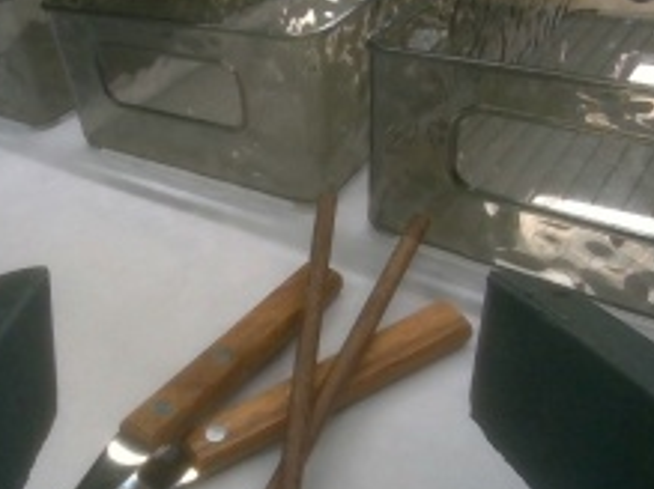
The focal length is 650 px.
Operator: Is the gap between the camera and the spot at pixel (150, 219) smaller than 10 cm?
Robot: No.
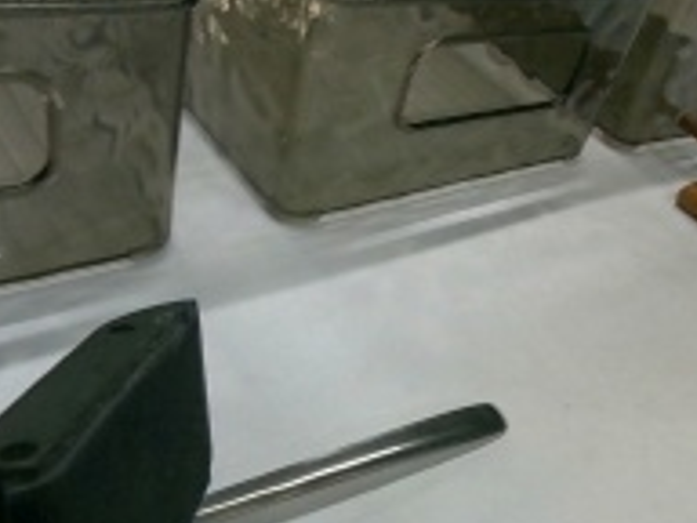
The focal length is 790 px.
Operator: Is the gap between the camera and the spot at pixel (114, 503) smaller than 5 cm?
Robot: No.
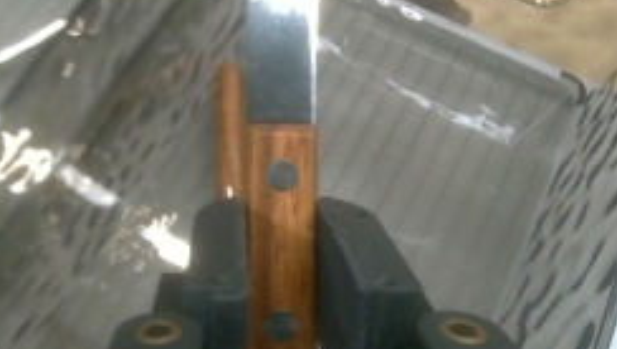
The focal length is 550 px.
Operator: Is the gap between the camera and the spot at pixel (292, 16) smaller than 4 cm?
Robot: No.
